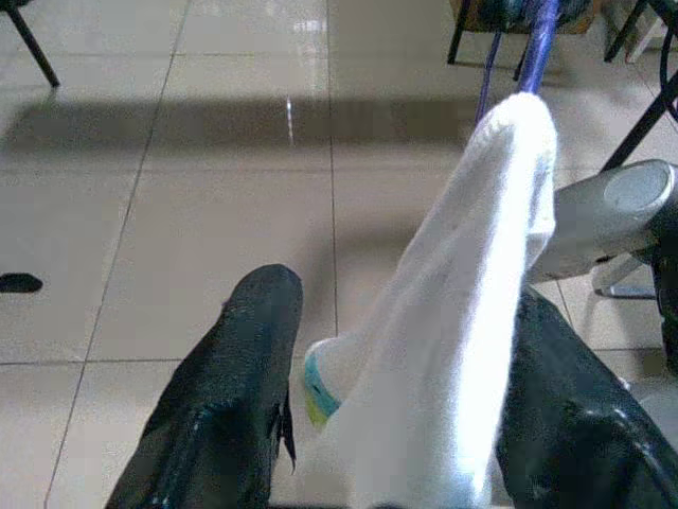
nearest pick (pixel (552, 322), pixel (114, 349)) ... pixel (552, 322)
camera range to pixel (63, 400) ... 885mm
pixel (53, 374) depth ... 910mm
